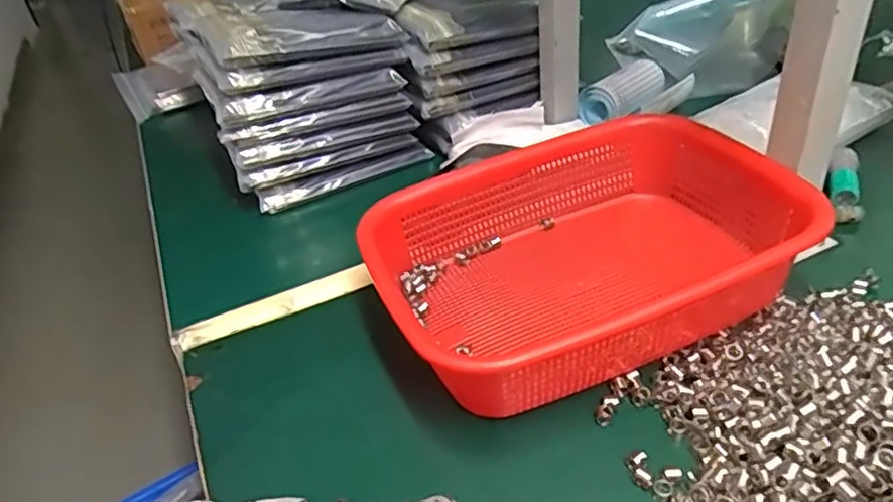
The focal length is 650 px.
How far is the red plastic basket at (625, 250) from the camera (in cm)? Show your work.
Edge pixels: (404, 341), (813, 183)
Physical size ≈ 31.4 cm
Apparent size = sqrt((813 - 404)^2 + (341 - 183)^2) = 438 px
Distance = focal length * physical size / apparent size = 650 * 31.4 / 438 = 46.6 cm
